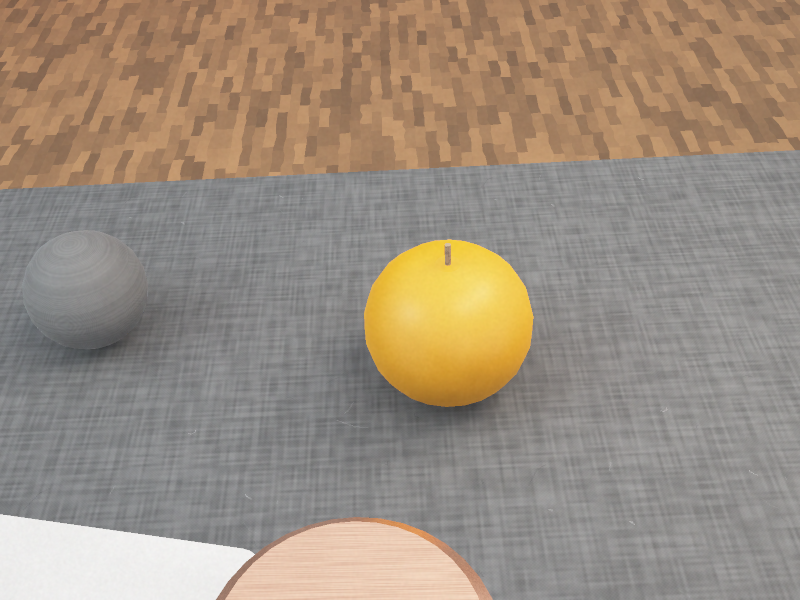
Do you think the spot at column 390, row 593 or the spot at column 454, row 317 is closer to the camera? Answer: The spot at column 390, row 593.
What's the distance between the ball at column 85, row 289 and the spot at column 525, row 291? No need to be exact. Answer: 8 inches.
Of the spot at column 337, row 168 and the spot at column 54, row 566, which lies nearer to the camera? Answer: The spot at column 54, row 566.
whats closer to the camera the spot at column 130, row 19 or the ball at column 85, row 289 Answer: The ball at column 85, row 289.
